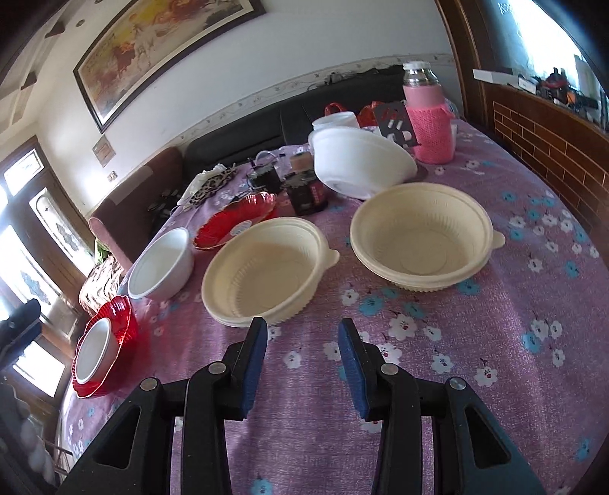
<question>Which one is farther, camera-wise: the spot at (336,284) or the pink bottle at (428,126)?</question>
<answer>The pink bottle at (428,126)</answer>
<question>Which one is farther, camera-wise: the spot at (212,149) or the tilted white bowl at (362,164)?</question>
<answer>The spot at (212,149)</answer>
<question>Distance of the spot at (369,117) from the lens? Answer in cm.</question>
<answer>96 centimeters</answer>
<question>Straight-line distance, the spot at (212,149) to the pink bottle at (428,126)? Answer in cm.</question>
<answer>153 centimeters</answer>
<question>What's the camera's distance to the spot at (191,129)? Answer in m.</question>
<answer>1.53 meters</answer>
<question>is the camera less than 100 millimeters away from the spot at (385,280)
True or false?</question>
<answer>False</answer>
